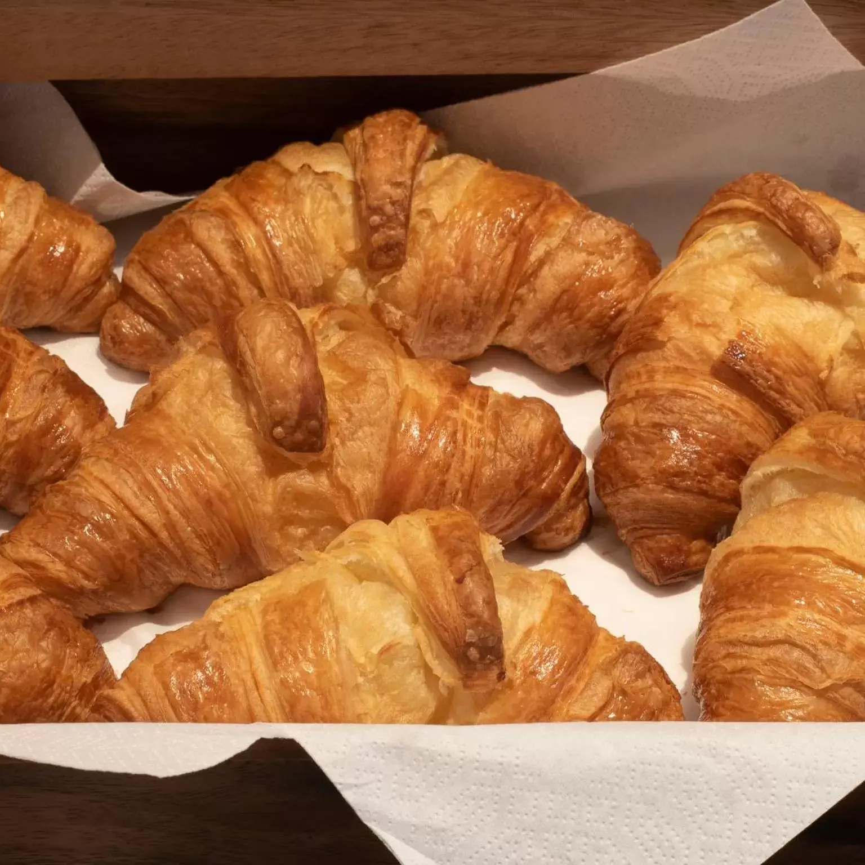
Which one is closer to the lens, the spot at (111,122) or the croissant crescent shape at (395,640), in this image? The croissant crescent shape at (395,640) is closest.
What distance is the croissant at (292,462) from the camera at? Answer in inches. The camera is 18.7 inches from the croissant at (292,462).
Quick one: depth of the spot at (524,119)? Answer in inches. Depth: 22.1 inches.
How much distance separates the camera from the spot at (652,156)? Answer in inches. That's 22.3 inches.
Tell me the distance from the viewpoint to the spot at (442,44). Answer in inches. Maybe 20.8 inches.
